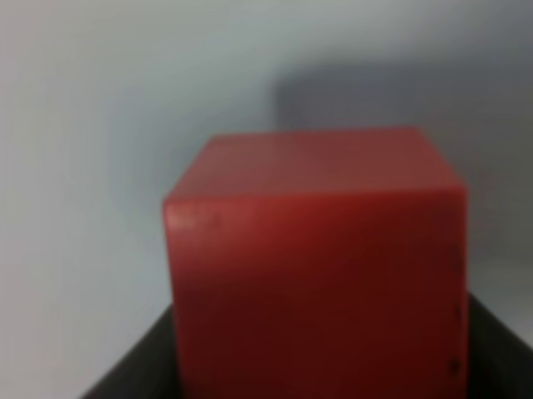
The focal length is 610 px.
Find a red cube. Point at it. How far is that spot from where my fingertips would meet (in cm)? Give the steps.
Where the fingertips would meet: pixel (309, 310), depth ≈ 12.0 cm
Red cube: pixel (317, 243), depth ≈ 9.3 cm
Ahead = object depth − fingertip depth = 9.3 − 12.0 = -2.7 cm
Right of the fingertips ≈ 0.1 cm
Down from the fingertips ≈ -1.7 cm
Total distance = √(ahead² + right² + down²) = √((-2.7)² + 0.1² + (-1.7)²) = 3.2 cm
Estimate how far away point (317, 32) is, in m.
0.140
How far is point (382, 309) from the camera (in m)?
0.095
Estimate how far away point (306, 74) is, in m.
0.144
